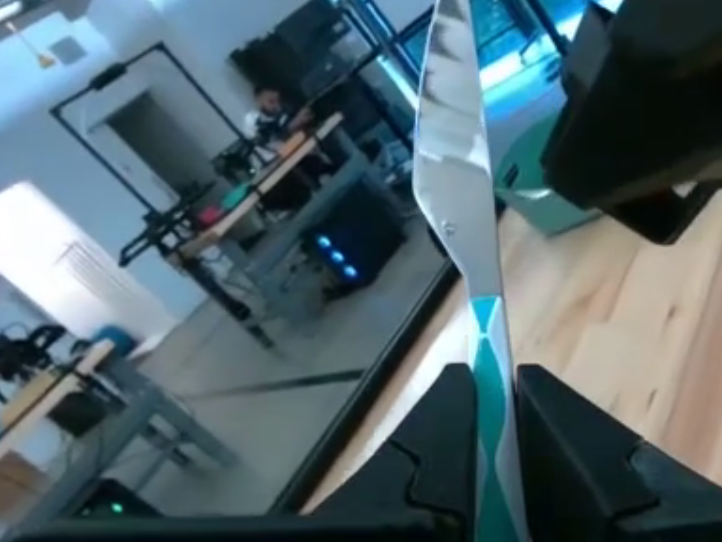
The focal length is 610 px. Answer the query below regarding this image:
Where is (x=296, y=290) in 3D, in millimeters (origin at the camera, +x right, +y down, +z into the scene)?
(-407, 131, 4063)

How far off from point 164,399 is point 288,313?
97.6 centimetres

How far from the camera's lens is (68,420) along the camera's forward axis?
126.73 inches

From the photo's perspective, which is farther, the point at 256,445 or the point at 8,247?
the point at 8,247

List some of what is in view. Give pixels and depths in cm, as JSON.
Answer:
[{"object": "knife", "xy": [454, 170], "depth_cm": 11.8}]

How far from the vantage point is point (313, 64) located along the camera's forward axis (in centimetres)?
424.8

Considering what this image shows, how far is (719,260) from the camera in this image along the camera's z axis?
0.419m

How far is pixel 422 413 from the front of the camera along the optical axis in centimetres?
8.3

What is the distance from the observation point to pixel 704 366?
1.161ft

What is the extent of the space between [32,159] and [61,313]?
3.580ft

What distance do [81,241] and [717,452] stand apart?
471.5 centimetres

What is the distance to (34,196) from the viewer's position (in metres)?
4.397

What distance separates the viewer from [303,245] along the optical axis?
3729 millimetres

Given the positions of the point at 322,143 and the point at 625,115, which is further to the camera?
the point at 322,143

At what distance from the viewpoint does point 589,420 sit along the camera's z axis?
7.8 centimetres

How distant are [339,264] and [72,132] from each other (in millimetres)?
2260

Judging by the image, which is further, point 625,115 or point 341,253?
point 341,253

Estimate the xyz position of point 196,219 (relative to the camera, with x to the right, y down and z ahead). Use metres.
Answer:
(-0.969, -0.307, 3.821)
